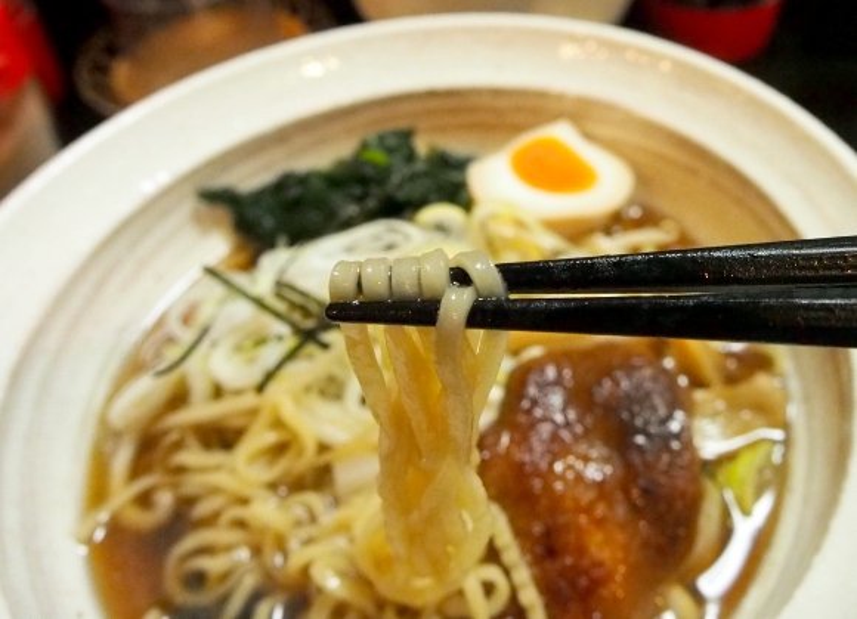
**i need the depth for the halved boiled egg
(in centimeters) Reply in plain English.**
37.7 cm or so.

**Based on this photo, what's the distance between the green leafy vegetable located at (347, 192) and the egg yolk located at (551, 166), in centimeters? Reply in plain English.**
Looks like 5.8 cm.

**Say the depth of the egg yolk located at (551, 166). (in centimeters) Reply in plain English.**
It's about 37.6 cm away.

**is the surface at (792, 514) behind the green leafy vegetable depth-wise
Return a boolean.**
False

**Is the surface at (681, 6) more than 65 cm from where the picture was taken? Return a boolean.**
False

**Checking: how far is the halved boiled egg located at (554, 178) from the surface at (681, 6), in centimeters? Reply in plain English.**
About 8.1 cm, straight-line.

